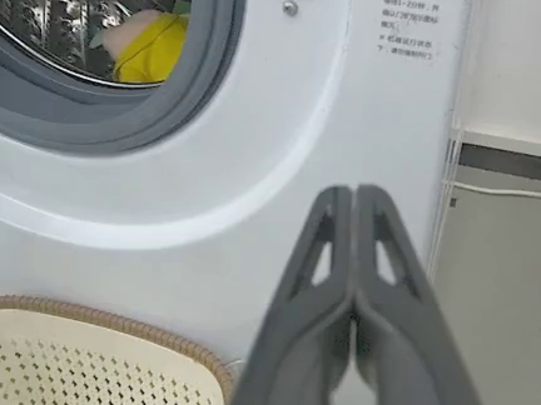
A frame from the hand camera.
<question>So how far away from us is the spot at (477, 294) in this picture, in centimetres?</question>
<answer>approx. 77.3 centimetres</answer>
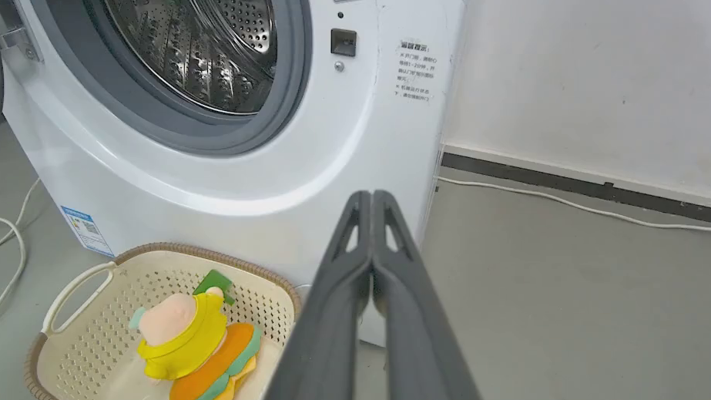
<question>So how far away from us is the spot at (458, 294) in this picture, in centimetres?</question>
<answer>approx. 70.8 centimetres</answer>
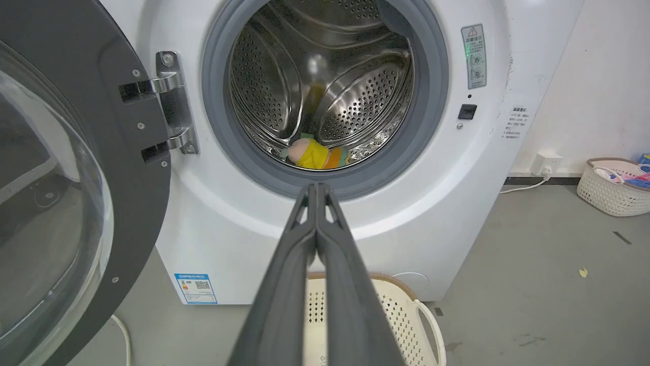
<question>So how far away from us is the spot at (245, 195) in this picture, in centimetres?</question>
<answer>approx. 43.0 centimetres</answer>
